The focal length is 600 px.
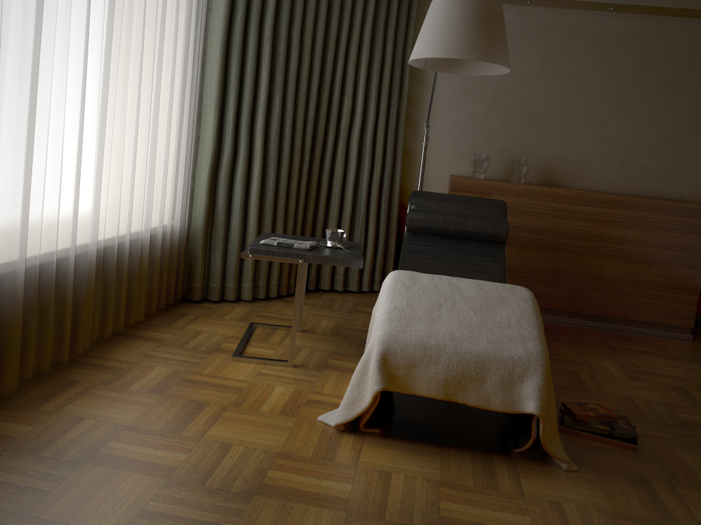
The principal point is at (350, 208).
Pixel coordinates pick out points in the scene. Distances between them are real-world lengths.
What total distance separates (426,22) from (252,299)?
2061mm

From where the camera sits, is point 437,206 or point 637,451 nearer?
point 637,451

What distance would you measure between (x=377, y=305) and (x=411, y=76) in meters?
2.57

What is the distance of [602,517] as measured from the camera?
179 centimetres

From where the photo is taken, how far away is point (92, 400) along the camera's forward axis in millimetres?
2176

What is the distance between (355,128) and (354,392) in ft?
7.56

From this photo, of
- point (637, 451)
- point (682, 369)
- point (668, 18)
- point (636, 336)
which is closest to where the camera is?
point (637, 451)

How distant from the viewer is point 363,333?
333cm

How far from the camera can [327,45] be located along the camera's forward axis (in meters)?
3.90

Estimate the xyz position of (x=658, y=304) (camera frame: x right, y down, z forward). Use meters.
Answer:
(2.02, 0.63, 3.97)

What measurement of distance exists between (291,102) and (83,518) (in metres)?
2.65

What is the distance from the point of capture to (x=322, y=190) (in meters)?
4.07

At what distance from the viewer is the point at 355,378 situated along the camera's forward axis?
84.8 inches

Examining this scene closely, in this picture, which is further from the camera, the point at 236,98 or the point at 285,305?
the point at 285,305

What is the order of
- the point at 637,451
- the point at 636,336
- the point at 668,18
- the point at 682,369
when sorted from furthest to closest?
the point at 668,18
the point at 636,336
the point at 682,369
the point at 637,451

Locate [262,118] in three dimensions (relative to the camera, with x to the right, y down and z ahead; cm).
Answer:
(-53, -54, 361)

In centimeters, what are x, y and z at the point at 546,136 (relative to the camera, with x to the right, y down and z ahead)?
(143, -52, 441)

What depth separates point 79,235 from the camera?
8.02 ft

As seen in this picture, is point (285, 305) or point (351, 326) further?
point (285, 305)

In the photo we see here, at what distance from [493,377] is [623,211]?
2378 mm

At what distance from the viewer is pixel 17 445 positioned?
1.83 meters

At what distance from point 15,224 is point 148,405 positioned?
0.78 m

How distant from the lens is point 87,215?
2.44 m
